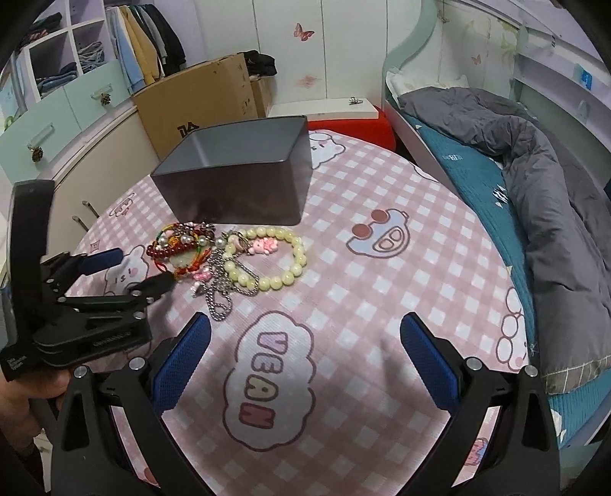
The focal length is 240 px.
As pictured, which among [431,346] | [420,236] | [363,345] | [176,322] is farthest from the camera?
[420,236]

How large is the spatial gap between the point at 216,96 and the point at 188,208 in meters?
0.751

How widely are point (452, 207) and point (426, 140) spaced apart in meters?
0.867

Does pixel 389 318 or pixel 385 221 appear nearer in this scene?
pixel 389 318

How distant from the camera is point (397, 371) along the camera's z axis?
0.415 ft

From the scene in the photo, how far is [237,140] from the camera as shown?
9.58 inches

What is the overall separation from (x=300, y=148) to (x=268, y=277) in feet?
0.368

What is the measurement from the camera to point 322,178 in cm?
24.8

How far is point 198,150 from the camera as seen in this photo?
9.98 inches

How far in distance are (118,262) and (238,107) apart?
0.825m

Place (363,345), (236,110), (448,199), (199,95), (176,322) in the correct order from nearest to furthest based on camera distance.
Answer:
(363,345), (176,322), (448,199), (199,95), (236,110)

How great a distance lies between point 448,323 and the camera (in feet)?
0.459

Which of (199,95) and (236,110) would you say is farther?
(236,110)

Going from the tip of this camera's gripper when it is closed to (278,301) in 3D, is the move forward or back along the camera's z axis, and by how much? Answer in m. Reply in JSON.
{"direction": "forward", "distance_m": 0.038}

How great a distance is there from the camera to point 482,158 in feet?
2.396

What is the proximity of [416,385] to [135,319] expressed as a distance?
176 millimetres

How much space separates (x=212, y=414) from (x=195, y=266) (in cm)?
11.9

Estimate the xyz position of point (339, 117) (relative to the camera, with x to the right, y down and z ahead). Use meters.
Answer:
(0.194, -0.726, 1.154)

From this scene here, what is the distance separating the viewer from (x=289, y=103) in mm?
1319

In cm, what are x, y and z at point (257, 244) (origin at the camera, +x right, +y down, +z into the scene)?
(-3.9, -0.4, 19.3)

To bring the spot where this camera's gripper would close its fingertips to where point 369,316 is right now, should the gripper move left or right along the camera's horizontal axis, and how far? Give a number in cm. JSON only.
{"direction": "right", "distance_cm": 4.3}

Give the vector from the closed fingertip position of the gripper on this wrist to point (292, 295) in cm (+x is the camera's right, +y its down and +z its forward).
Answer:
(-1.0, -0.2, 4.0)

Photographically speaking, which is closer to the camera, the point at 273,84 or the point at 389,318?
the point at 389,318

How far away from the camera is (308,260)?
0.613ft

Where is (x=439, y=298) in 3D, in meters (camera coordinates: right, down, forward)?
(0.100, 0.037, 0.153)

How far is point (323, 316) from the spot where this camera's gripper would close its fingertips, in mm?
32

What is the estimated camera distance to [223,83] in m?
0.665
